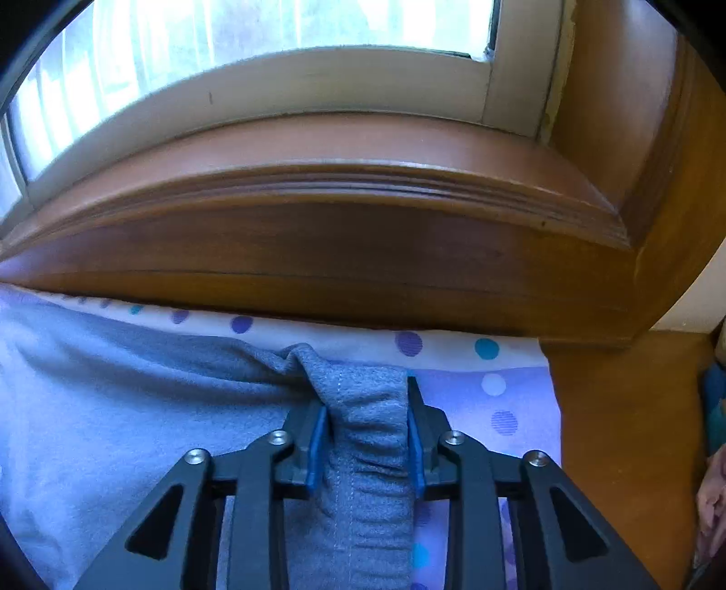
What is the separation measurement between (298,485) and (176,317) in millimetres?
117

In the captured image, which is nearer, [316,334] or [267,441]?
[267,441]

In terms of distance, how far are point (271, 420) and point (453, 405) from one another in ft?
0.25

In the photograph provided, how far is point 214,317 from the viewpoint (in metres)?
0.13

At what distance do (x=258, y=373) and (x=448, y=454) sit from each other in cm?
8.3

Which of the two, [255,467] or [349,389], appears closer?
[255,467]

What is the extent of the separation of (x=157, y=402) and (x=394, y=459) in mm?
114

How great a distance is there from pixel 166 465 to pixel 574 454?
0.20 meters

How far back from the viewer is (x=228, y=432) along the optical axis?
9.8 centimetres

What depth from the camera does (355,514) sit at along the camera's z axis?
77mm

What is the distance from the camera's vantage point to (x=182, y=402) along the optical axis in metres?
0.10

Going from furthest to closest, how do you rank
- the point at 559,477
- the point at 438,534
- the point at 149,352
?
the point at 149,352 > the point at 438,534 > the point at 559,477

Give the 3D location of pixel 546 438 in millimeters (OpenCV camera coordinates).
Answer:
(88, 63, 101)

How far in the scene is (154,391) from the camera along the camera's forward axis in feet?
0.35

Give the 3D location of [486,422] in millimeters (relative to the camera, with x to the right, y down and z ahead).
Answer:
(55, 51, 107)

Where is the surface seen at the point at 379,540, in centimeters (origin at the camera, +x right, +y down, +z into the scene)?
(0.6, 8.4, 7.4)

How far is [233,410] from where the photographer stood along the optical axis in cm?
10.4

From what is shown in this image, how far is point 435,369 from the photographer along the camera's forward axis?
11.9 centimetres

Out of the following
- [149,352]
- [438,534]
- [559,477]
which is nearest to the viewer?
[559,477]

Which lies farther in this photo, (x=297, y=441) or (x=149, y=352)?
(x=149, y=352)

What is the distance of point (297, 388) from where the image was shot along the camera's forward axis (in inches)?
4.35

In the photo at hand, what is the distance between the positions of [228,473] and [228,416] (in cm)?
4.4

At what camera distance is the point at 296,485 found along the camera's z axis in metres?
0.06
